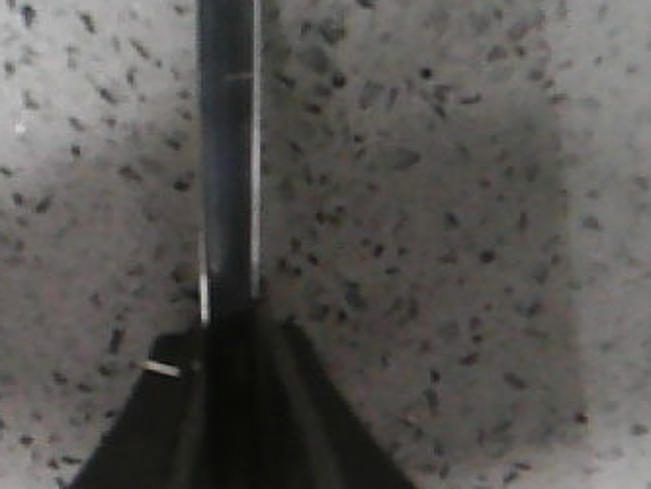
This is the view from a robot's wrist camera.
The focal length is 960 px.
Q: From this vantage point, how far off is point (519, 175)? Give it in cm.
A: 13 centimeters
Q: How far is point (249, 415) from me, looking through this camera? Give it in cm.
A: 13 centimeters
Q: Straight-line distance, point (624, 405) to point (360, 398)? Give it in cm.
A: 4 centimeters
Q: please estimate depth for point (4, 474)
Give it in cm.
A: 12 centimeters
